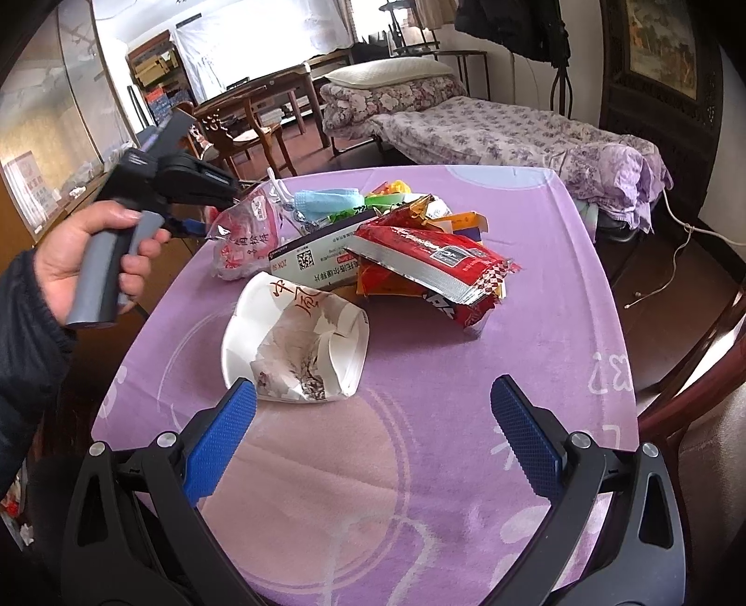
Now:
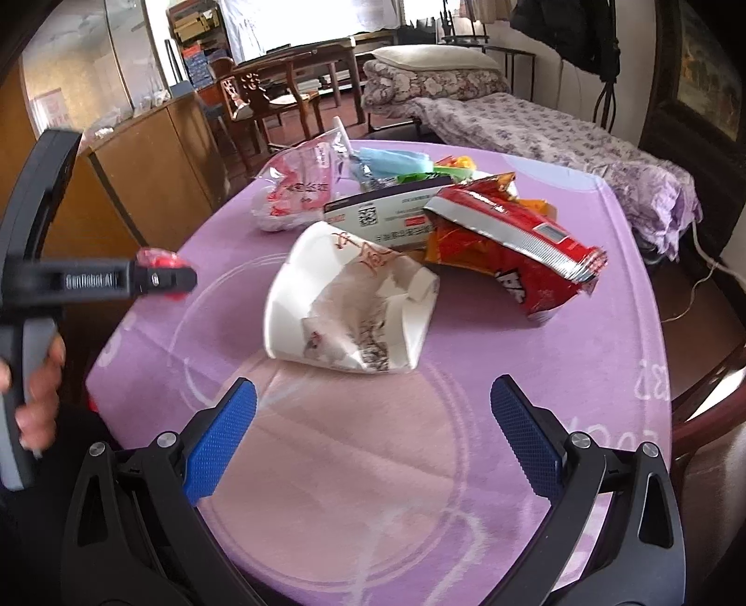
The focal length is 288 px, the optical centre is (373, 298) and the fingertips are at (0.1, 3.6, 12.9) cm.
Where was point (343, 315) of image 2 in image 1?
[286, 354]
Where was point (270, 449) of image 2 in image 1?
[244, 473]
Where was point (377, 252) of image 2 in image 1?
[309, 294]
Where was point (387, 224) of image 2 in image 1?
[323, 264]
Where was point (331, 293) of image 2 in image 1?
[274, 336]
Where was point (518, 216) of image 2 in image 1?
[424, 242]
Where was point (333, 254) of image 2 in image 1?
[272, 302]
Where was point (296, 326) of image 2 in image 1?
[247, 368]
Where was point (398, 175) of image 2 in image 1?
[330, 215]
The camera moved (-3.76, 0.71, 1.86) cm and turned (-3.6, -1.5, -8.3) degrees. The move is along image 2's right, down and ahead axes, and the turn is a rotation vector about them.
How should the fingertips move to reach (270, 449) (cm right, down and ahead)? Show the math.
Same point in image 1: (244, 473)
Lens distortion: too large to triangulate
Depth by eye ≈ 14.0 cm
Right of the camera ≈ -5.9 cm
Down from the camera ≈ 8.6 cm
Offset = (right, down, depth) − fingertips = (-5.9, 8.6, 14.0) − (0.1, 3.6, 12.9) = (-6.0, 5.0, 1.1) cm
Is that point where the fingertips would close? no
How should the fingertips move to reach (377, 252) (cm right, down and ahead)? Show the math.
Same point in image 1: (309, 294)
Lens distortion: small
With the camera's turn undone = (309, 294) rotated by (3.6, 1.5, 8.3) degrees = (319, 267)
Shift in x = 319 − 377 = -58 px
Pixels from centre = 319 − 373 = -54 px
Depth = (focal length × move right − pixels from centre × move ahead) / shift = (288 × (-3.76) − (-54) × 1.86) / (-58) = (-1082.88 − (-100.44)) / (-58) = -982.44 / (-58) = 16.9 cm
Right of the camera = (x − centre x) × depth / focal length = (377 − 373) × 16.9 / 288 = 0.2 cm
Down from the camera = (y − centre y) × depth / focal length = (252 − 298) × 16.9 / 288 = -2.7 cm
Offset = (right, down, depth) − fingertips = (0.2, -2.7, 16.9) − (0.1, 3.6, 12.9) = (0.1, -6.3, 4.0) cm
Is that point where the fingertips would close? no
